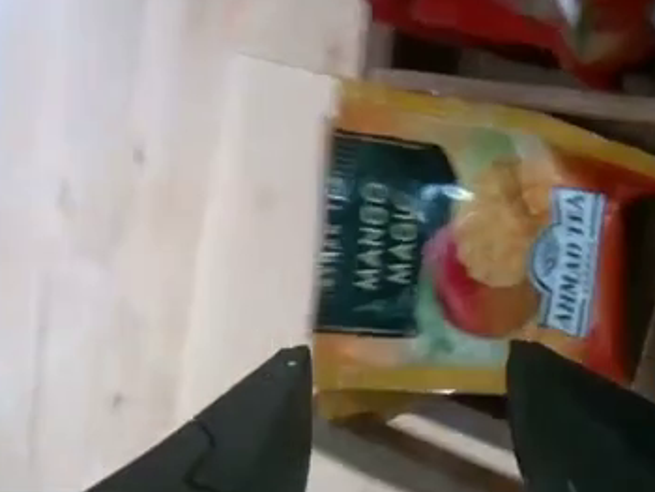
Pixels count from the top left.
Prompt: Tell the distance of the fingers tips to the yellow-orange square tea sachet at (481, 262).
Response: Approximately 1.1 in.

